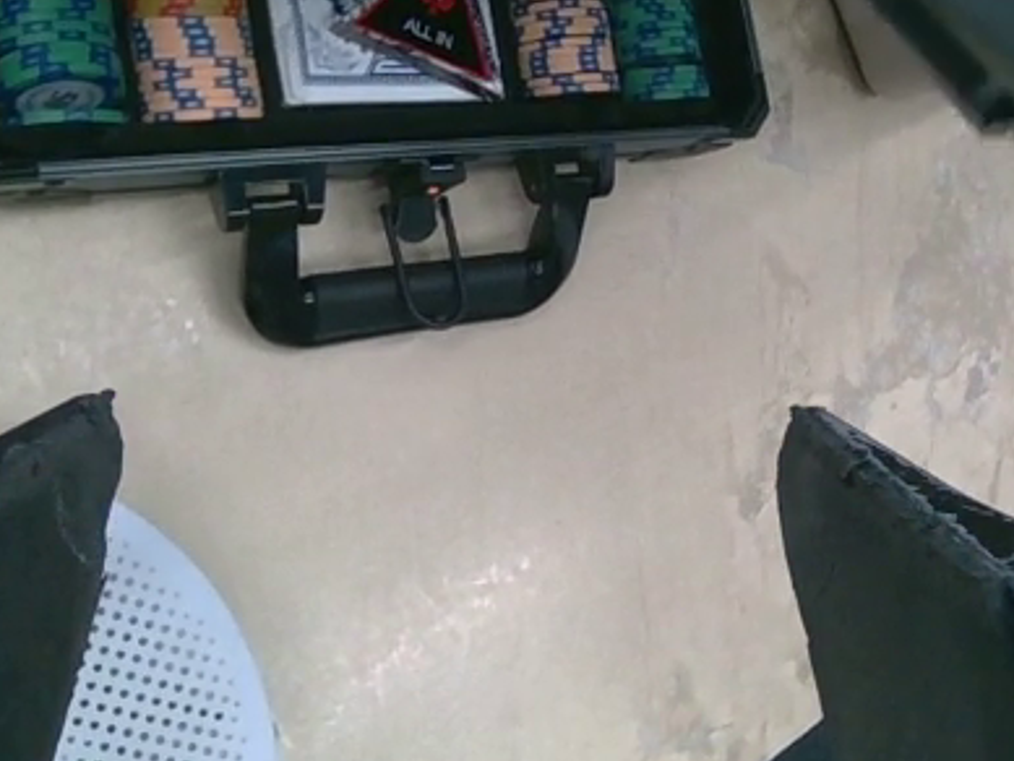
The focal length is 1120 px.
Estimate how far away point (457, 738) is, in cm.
41.4
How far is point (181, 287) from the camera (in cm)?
38.9
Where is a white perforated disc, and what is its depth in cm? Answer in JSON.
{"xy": [165, 759], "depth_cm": 30.1}
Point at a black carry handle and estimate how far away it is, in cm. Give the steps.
Pixel: (397, 298)
Opposite edges: (416, 164), (429, 330)
Span in the image = sqrt((429 - 416)^2 + (330 - 164)^2) = 167 px
Physical span: about 6.0 cm
Distance from the camera = focal length * physical span / span in the image = 1120 * 6.0 / 167 = 40.2 cm
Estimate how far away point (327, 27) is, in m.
0.392
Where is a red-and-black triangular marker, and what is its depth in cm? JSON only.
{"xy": [420, 22], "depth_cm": 40.9}
